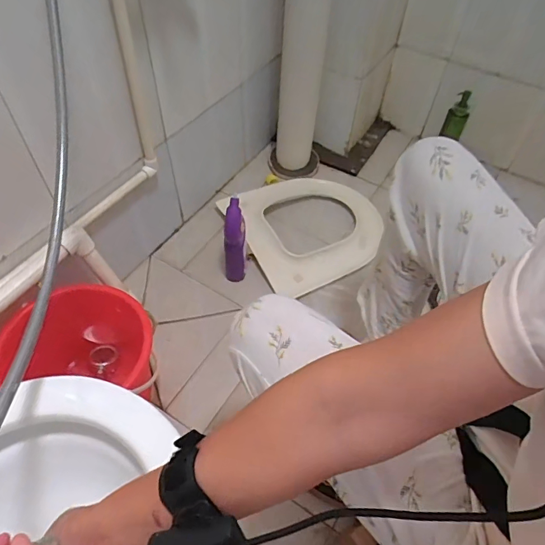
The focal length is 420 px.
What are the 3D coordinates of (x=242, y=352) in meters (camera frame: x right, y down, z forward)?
(-0.033, 0.089, 0.472)

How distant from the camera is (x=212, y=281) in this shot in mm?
1104

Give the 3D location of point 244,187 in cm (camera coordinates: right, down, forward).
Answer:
(-9.1, -27.9, 139.5)

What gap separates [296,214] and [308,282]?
264mm

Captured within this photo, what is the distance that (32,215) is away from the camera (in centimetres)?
74.4

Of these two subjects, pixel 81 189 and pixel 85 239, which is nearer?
pixel 85 239

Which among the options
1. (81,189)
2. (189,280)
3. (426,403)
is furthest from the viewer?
(189,280)

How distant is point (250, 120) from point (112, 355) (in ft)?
2.78

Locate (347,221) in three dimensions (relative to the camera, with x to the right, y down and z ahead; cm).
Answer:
(22.6, -15.2, 127.8)

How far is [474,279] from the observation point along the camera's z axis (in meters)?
0.57

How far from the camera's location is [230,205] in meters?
0.97

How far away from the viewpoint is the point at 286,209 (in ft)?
4.19

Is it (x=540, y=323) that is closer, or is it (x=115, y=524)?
(x=540, y=323)

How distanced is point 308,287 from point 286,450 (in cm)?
82.5

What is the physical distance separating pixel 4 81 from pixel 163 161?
1.322 feet

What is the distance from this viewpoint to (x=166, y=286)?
1.11 metres

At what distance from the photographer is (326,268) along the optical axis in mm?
1132

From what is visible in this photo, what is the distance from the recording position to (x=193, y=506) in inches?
12.62

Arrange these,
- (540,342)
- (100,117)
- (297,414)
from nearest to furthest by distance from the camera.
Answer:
1. (540,342)
2. (297,414)
3. (100,117)

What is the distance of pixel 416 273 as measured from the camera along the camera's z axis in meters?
0.71

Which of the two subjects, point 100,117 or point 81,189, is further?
point 81,189

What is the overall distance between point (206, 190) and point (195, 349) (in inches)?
22.53

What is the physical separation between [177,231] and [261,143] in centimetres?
48.9
